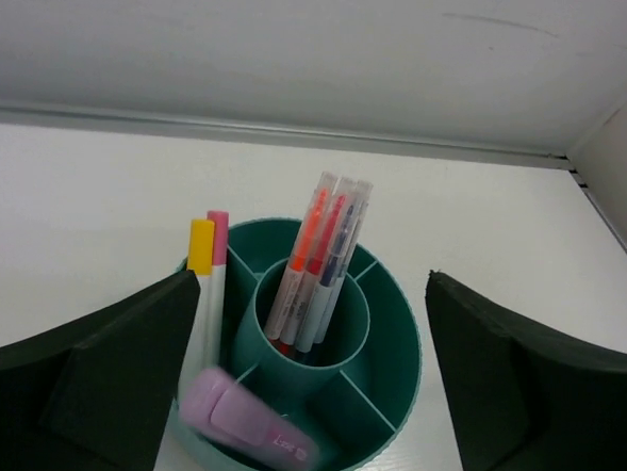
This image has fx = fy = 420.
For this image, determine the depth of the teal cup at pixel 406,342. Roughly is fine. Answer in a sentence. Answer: I'd estimate 25cm.
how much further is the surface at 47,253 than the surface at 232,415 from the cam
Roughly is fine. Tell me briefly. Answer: About 13cm further away.
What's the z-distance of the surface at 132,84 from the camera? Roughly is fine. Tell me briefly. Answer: Estimated at 43cm.
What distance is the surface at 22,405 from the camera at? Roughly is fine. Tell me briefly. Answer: Roughly 7cm.
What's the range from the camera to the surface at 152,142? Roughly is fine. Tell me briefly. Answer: Around 40cm.
